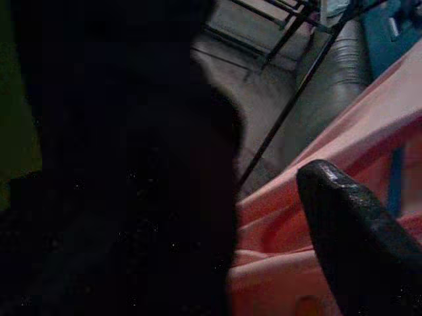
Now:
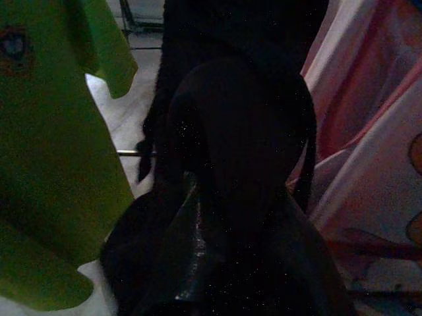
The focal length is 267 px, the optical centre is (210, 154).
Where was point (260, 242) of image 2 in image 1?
on the gripper
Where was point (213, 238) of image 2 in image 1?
on the gripper
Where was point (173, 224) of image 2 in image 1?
on the gripper
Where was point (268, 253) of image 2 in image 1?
on the gripper
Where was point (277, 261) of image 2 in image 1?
on the gripper
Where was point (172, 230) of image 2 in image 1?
on the gripper
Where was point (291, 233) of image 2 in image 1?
on the gripper
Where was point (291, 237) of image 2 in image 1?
on the gripper
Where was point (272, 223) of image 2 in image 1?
on the gripper
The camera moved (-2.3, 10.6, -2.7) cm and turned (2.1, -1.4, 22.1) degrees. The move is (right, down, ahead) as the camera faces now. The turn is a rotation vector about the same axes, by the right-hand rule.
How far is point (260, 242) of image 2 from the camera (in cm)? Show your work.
Match in image 1: it moves with the camera, so can't triangulate
Depth ≈ 6.0 cm
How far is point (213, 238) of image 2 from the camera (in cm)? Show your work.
Match in image 1: it moves with the camera, so can't triangulate
Depth ≈ 5.7 cm
